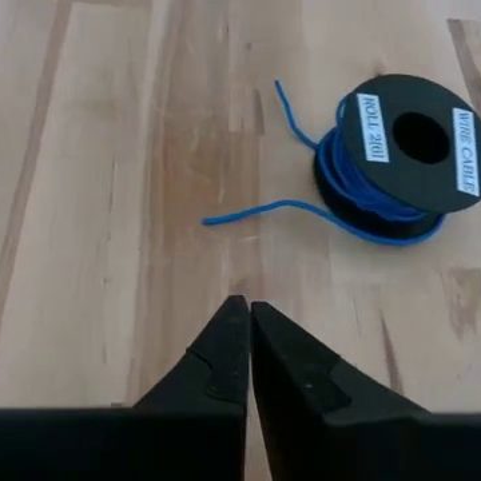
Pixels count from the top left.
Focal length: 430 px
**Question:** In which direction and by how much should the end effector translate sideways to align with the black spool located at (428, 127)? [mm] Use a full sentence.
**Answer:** For the fingers to line up with the black spool located at (428, 127), the hand should shift 81mm to the right.

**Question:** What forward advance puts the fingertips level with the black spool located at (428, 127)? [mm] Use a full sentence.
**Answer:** Depth-wise, along the approach, the black spool located at (428, 127) lies in front of the fingers by 91mm.

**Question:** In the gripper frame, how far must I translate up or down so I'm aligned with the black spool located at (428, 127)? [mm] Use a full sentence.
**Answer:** For the arm to point straight at the black spool located at (428, 127), its up/down shift in the tool frame is 38mm up.

